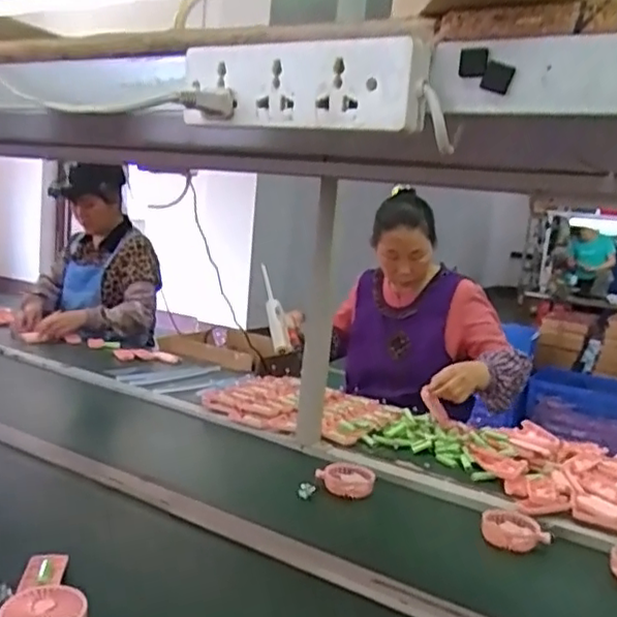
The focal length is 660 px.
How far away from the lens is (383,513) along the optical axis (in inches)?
42.82

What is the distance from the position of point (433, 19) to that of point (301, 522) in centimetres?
91.6

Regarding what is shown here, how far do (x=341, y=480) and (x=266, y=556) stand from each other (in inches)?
9.47

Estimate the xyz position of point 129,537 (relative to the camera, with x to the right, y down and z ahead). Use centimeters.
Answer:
(-27.5, 35.3, 100.6)

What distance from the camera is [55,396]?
1697 millimetres

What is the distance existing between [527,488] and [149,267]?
1.435 metres

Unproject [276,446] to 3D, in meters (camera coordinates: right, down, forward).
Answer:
(-0.065, 0.282, 1.335)

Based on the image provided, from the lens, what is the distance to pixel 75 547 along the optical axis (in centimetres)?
100.3

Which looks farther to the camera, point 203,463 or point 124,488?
point 203,463

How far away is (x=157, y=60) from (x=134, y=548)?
765mm

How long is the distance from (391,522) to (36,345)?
139.4cm

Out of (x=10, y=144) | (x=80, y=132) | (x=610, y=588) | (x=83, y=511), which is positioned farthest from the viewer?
(x=10, y=144)

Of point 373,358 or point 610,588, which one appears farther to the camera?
point 373,358

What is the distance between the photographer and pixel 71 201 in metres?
2.272

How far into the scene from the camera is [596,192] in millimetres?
910

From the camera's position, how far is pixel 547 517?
1.041 metres

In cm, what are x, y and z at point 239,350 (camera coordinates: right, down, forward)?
(-19.7, 12.1, 187.8)

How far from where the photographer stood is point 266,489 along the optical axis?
49.77 inches

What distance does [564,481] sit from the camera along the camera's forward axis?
1144mm

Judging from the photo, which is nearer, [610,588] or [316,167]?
[610,588]

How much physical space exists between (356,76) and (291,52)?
43 millimetres

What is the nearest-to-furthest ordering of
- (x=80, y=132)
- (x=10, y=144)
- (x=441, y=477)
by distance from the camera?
1. (x=441, y=477)
2. (x=80, y=132)
3. (x=10, y=144)

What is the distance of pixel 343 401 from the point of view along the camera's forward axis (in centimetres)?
150.4
